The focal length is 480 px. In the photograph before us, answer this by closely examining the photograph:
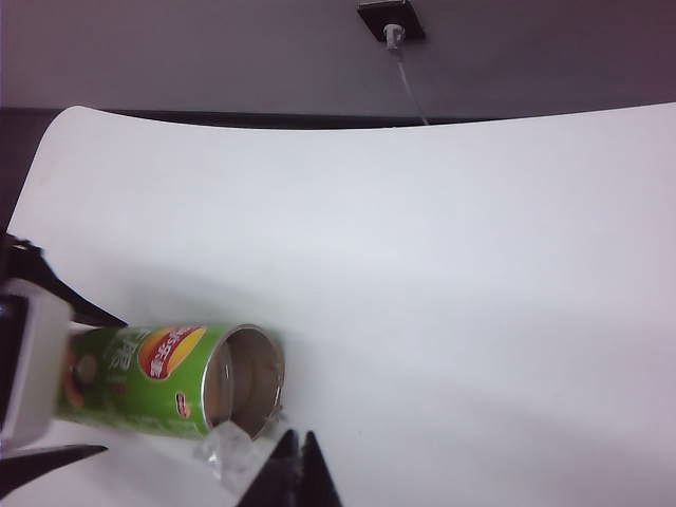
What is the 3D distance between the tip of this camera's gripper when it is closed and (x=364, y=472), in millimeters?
203

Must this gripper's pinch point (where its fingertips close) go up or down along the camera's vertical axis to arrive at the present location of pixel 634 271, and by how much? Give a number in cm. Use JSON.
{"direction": "up", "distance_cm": 2.7}

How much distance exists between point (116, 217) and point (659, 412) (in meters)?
0.438

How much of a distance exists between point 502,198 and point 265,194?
178 mm

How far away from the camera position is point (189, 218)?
40.5cm

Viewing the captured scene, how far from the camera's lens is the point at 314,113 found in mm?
1143

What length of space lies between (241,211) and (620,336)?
269mm

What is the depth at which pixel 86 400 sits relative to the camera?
31.1cm

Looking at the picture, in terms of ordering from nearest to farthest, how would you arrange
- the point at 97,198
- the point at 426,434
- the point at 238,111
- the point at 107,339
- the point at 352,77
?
the point at 426,434 → the point at 107,339 → the point at 97,198 → the point at 352,77 → the point at 238,111

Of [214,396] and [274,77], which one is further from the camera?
[274,77]

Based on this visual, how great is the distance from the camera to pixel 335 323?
1.026ft

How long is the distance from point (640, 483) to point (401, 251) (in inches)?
6.61

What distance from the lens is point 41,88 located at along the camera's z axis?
143.5 cm

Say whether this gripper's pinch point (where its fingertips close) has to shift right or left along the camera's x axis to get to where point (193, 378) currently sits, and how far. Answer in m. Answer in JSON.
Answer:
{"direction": "left", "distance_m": 0.074}

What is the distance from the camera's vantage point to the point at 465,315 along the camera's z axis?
275 mm

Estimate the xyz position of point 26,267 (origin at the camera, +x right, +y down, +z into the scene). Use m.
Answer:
(-0.182, 0.009, 0.278)

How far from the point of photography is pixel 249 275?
0.357 metres

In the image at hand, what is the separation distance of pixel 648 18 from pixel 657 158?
0.520 metres

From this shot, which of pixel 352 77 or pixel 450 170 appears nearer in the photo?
pixel 450 170

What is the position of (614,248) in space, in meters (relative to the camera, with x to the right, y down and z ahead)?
(0.139, -0.002, 0.249)

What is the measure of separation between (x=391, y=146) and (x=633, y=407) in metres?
0.206

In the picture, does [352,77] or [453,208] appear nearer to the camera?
[453,208]

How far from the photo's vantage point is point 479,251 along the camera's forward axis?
0.923 ft

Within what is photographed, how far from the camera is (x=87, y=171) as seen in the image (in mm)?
493

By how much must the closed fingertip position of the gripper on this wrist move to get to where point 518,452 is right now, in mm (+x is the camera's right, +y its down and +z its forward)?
(97, 64, 148)

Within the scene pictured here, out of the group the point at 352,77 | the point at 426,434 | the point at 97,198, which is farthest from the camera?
the point at 352,77

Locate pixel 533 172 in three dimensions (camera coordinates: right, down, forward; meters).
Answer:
(0.110, -0.046, 0.278)
